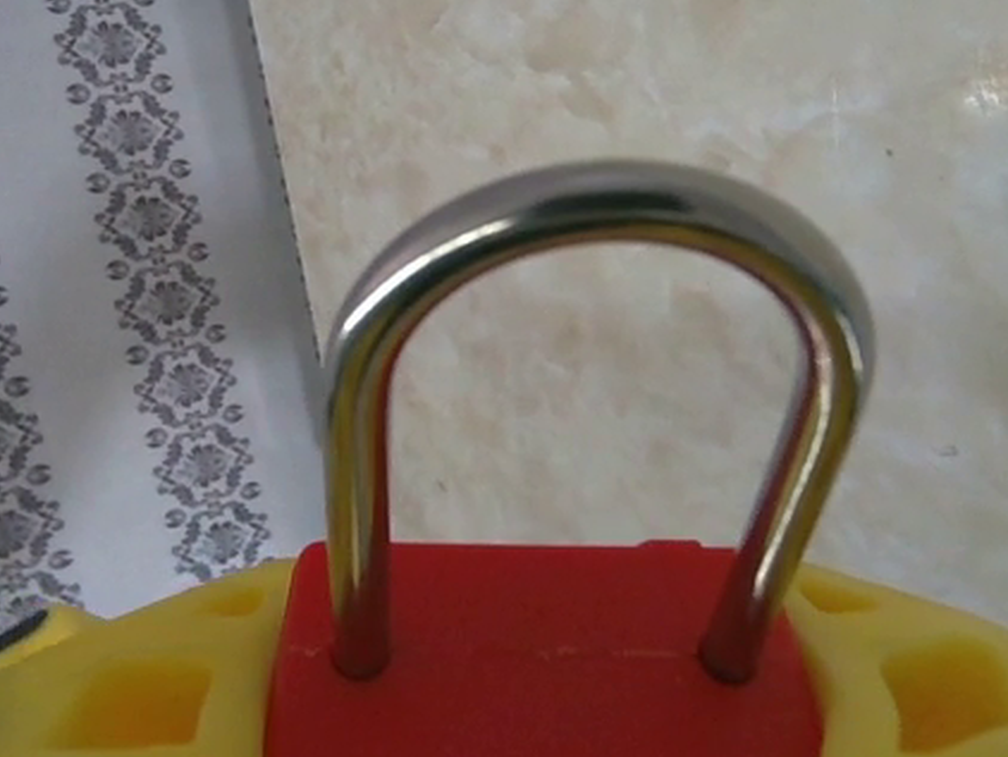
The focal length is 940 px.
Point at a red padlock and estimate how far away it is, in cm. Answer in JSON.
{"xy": [533, 679], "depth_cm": 6.8}
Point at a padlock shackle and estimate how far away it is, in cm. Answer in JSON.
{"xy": [629, 201], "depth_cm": 5.1}
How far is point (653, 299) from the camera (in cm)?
34.5
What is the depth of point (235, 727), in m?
0.062
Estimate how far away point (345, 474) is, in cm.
6.1
